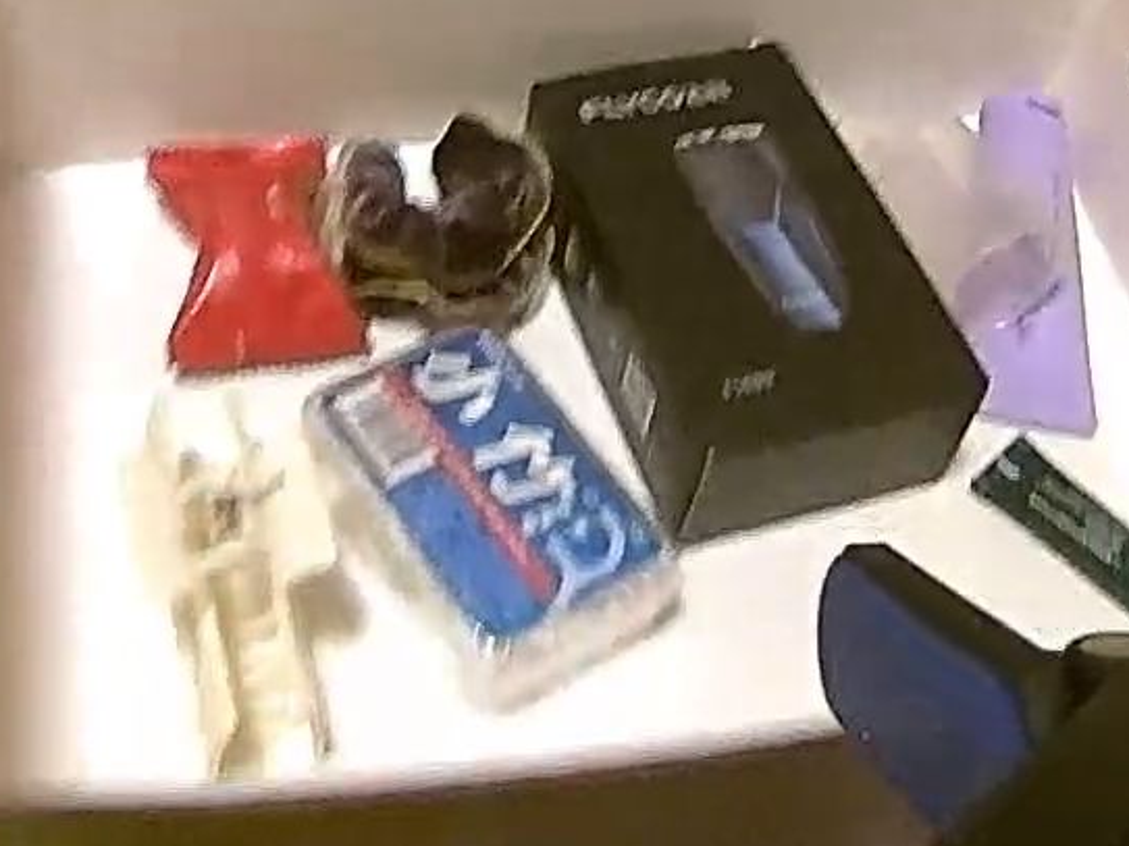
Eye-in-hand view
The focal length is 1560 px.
If a person described the purple pouch as being to the left of the blue-and-white pack here, did they make an error? yes
If motion from the red packet near column 254, row 254's position to the blue-and-white pack's position continued one more equal step, would it end up to the right or left of the blue-and-white pack? right
The purple pouch would end up on which side, left or right, if the picture were turned through 180°? left
In the picture, is moving to the black carton near column 745, row 292 from the centre a move away from or towards the left edge? away from
